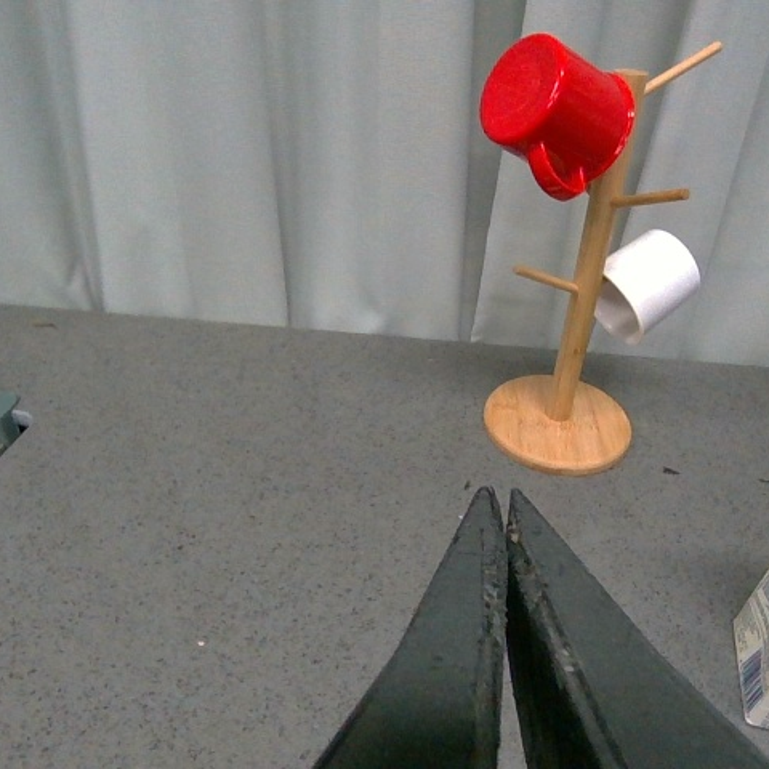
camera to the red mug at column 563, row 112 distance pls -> 0.36 m
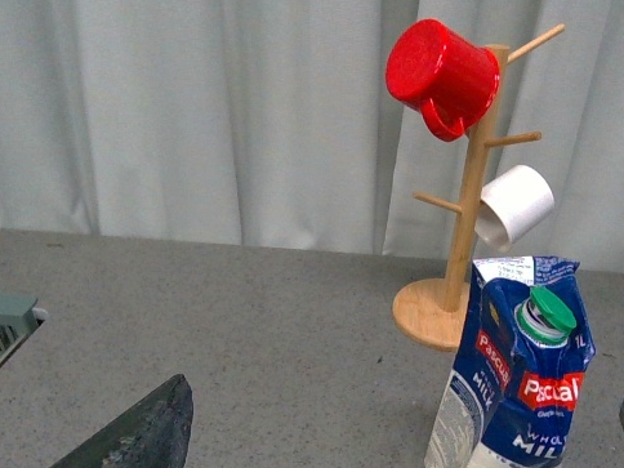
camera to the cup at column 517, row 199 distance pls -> 0.51 m
